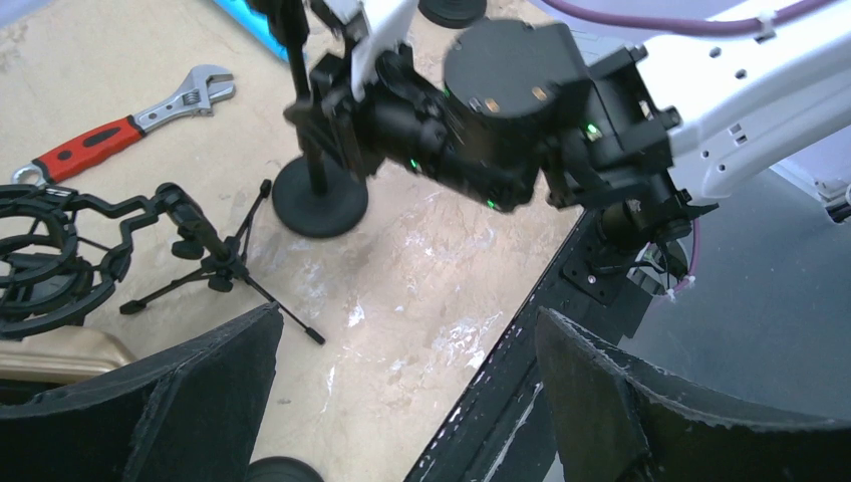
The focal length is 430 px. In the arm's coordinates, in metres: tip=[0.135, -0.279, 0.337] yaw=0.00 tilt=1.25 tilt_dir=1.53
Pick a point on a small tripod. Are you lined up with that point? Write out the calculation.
Small tripod: at (223, 268)
Going straight down, the gripper lands at: (378, 390)
Gap right in the image: about -0.151 m
Gap up in the image: about 0.100 m
Image right, in the arm's axes = (cos(yaw), sin(yaw)) = (cos(0.00), sin(0.00)) = (1.000, 0.000)
Image up, in the arm's axes = (-sin(yaw), cos(yaw)) = (0.000, 1.000)
Move = gap right * image right + gap up * image up = -0.151 * (1.000, 0.000) + 0.100 * (0.000, 1.000) = (-0.151, 0.100) m
Goal = tip + move = (0.135, -0.279) + (-0.151, 0.100) = (-0.016, -0.179) m
Length of the move = sqrt((-0.151)^2 + 0.100^2) = 0.181 m
Lined up (within 0.02 m)? 0.181 >= 0.02, so no
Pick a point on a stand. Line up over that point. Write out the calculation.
Stand: at (320, 200)
Going straight down, the gripper lands at: (378, 390)
Gap right in the image: about -0.076 m
Gap up in the image: about 0.203 m
Image right, in the arm's axes = (cos(yaw), sin(yaw)) = (cos(0.00), sin(0.00)) = (1.000, 0.000)
Image up, in the arm's axes = (-sin(yaw), cos(yaw)) = (0.000, 1.000)
Move = gap right * image right + gap up * image up = -0.076 * (1.000, 0.000) + 0.203 * (0.000, 1.000) = (-0.076, 0.203) m
Goal = tip + move = (0.135, -0.279) + (-0.076, 0.203) = (0.059, -0.076) m
Length of the move = sqrt((-0.076)^2 + 0.203^2) = 0.217 m
Lined up before moving (within 0.02 m)? 0.217 >= 0.02, so no
